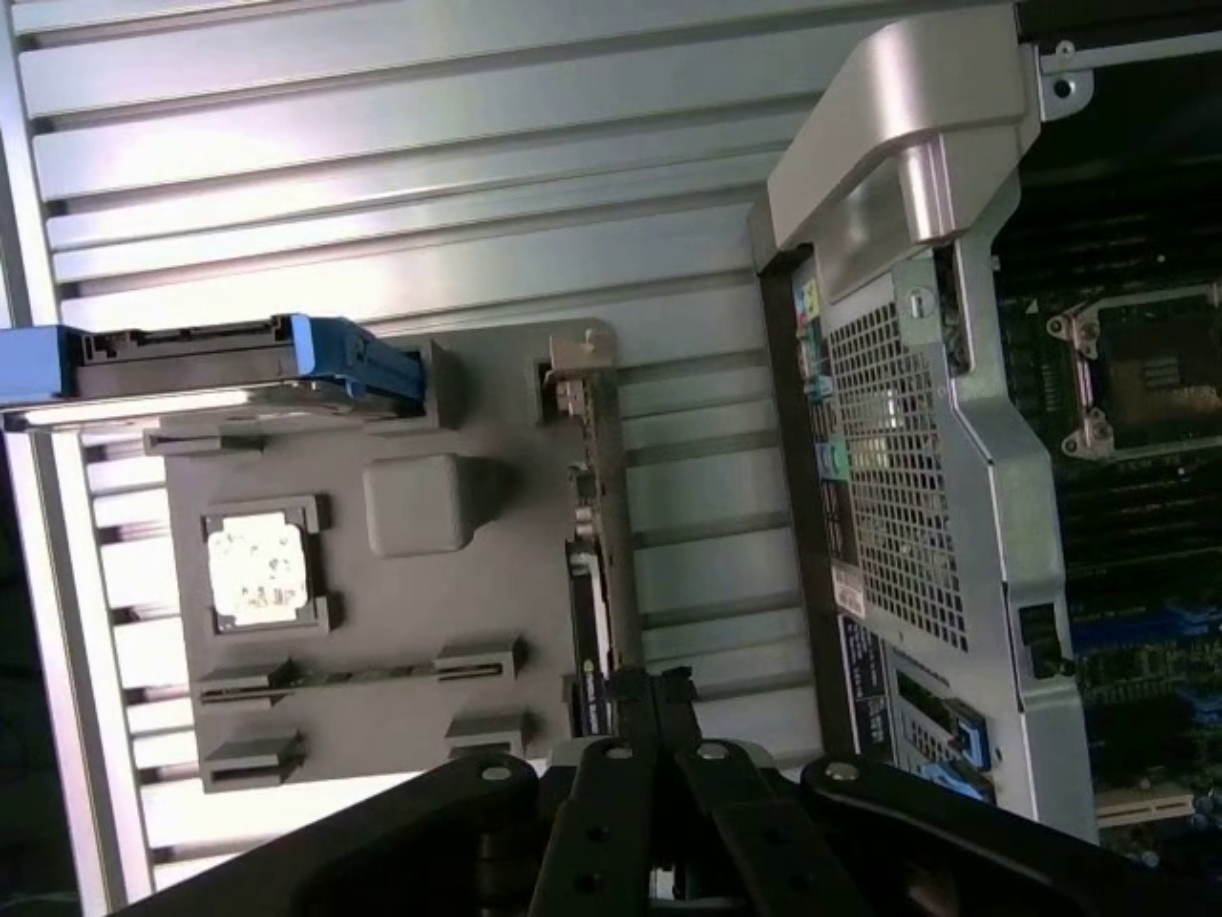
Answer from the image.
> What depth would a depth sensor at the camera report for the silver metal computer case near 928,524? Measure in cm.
24.0
